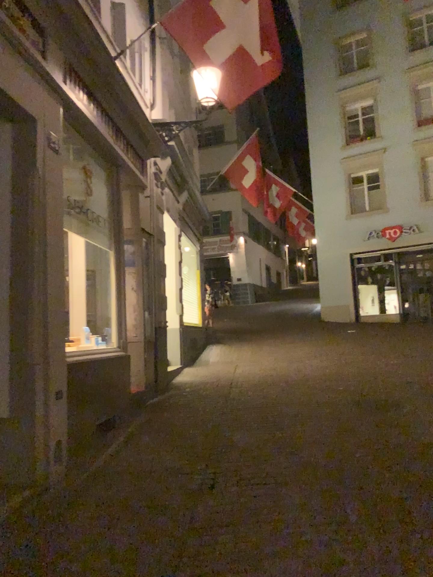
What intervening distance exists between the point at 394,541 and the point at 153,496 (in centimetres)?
173

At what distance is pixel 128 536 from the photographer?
3.07 m

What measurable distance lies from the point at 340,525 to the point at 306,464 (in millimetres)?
1029

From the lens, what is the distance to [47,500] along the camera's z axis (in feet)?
11.6

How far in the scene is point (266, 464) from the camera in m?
4.16

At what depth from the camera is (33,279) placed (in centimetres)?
397

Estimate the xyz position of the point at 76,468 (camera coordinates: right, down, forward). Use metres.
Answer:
(-1.20, 1.61, 4.14)

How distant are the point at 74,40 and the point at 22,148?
1236 mm

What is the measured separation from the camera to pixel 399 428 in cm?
487

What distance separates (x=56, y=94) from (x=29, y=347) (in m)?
2.25

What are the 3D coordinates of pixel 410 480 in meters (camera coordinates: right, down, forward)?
(1.49, 1.52, 3.68)

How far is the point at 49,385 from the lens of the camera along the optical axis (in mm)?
3922

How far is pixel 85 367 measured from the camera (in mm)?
4727

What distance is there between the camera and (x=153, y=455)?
4.48 metres

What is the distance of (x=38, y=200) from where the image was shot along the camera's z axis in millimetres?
4043

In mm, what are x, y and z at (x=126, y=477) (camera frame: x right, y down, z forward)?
(-741, 1626, 3986)
